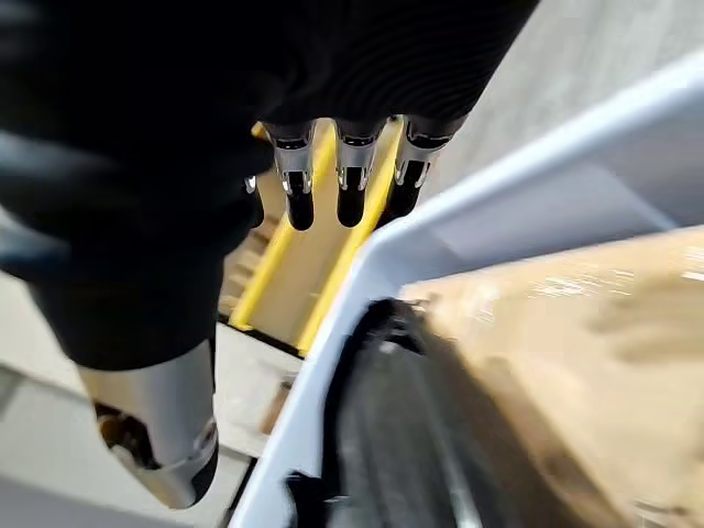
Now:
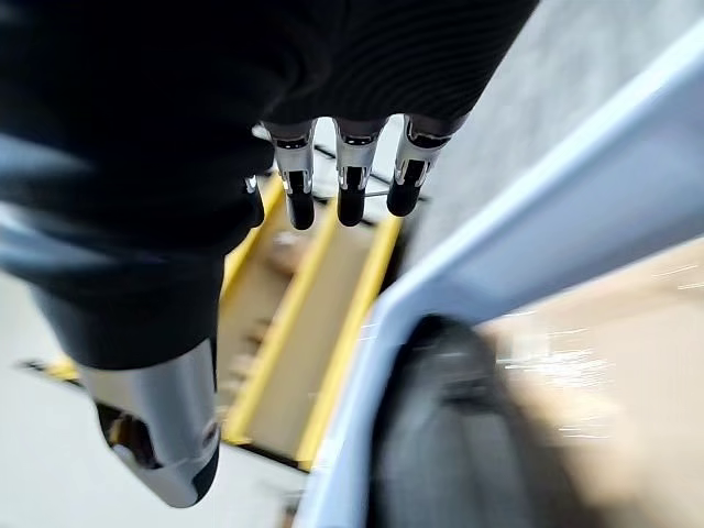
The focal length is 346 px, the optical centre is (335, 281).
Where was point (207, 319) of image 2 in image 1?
on the gripper
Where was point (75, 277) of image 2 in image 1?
on the gripper
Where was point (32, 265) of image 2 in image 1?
on the gripper
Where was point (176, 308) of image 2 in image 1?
on the gripper
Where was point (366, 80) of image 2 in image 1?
on the gripper
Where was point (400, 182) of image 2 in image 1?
on the gripper
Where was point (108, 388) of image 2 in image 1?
on the gripper
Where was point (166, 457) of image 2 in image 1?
on the gripper
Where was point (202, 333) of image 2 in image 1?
on the gripper
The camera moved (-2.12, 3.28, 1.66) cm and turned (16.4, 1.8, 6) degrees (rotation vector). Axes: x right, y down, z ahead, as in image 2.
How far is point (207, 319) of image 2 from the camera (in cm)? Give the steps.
In image 1: it moves with the camera, so can't triangulate
Estimated depth: about 8.5 cm
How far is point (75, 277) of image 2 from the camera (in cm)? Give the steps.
In image 1: it moves with the camera, so can't triangulate
Estimated depth: about 6.4 cm
